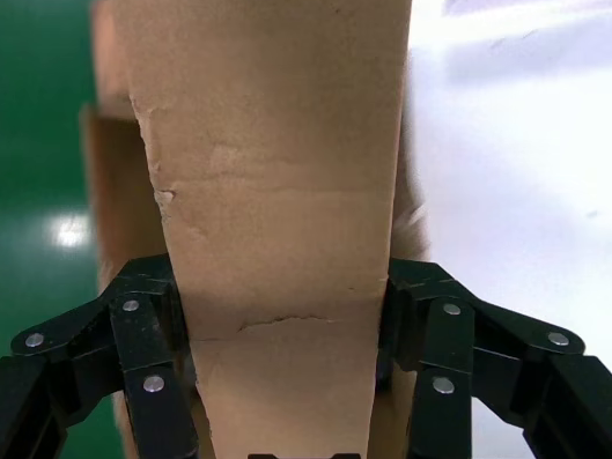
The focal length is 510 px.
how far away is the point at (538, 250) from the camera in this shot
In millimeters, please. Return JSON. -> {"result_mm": 599}
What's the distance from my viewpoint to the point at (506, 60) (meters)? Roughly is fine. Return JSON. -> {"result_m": 0.55}
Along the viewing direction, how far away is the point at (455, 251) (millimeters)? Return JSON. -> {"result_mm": 606}
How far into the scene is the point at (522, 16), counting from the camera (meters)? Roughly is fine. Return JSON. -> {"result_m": 0.54}
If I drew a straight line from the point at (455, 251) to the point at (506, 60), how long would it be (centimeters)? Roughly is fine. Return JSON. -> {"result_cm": 21}
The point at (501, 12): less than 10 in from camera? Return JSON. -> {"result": false}
